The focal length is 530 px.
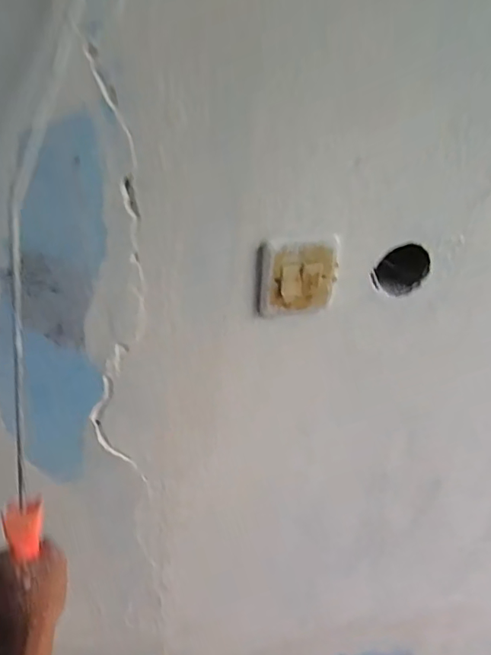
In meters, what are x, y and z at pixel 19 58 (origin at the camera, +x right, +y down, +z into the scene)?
(-0.177, -0.206, 0.419)

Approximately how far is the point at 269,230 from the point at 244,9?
0.605 feet

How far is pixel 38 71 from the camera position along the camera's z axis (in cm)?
42.4

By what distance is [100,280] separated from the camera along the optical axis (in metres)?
0.516

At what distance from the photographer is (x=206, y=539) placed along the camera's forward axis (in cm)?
72.8

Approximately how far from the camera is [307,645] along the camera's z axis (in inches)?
36.61

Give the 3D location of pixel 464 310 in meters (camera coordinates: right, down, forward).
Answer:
(0.258, -0.016, 0.666)

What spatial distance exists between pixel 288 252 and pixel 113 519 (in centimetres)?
39.6

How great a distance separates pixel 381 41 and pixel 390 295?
251 mm

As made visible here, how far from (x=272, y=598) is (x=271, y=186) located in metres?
0.651

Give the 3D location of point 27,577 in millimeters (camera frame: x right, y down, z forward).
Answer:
(-187, 214, 422)

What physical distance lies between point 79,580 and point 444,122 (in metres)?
0.702

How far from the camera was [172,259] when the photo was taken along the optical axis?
526mm

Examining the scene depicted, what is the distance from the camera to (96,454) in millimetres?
599

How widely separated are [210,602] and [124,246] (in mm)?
589

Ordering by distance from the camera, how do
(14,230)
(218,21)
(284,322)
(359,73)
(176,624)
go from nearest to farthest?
1. (14,230)
2. (218,21)
3. (359,73)
4. (284,322)
5. (176,624)

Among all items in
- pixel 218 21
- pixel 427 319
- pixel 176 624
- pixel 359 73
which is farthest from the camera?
pixel 176 624

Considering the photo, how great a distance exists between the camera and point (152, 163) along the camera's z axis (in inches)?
19.04

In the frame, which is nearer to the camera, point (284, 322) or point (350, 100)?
point (350, 100)

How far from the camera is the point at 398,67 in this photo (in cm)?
51.3

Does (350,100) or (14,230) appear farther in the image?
(350,100)

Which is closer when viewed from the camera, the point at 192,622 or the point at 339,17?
the point at 339,17

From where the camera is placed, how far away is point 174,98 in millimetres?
468
